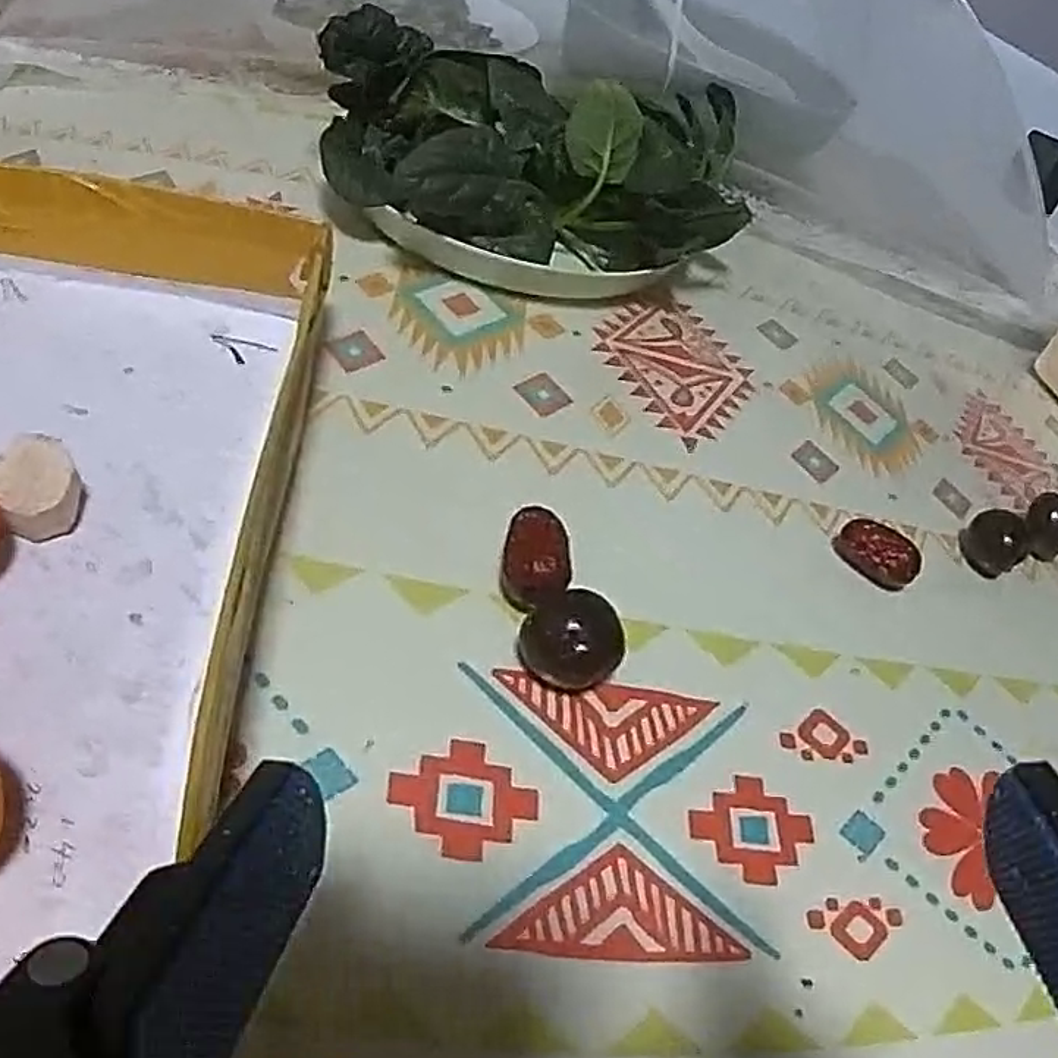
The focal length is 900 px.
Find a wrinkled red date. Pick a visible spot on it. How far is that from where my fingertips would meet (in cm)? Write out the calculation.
Where the fingertips would meet: pixel (655, 756), depth ≈ 13.1 cm
Wrinkled red date: pixel (872, 549), depth ≈ 31.8 cm
Ahead = object depth - fingertip depth = 31.8 - 13.1 = 18.7 cm
Right of the fingertips ≈ 7.8 cm
Down from the fingertips ≈ -2.5 cm
Distance = √(ahead² + right² + down²) = √(18.7² + 7.8² + (-2.5)²) = 20.4 cm
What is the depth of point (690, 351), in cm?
38.3
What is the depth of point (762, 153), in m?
0.461
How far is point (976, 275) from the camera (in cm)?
51.3
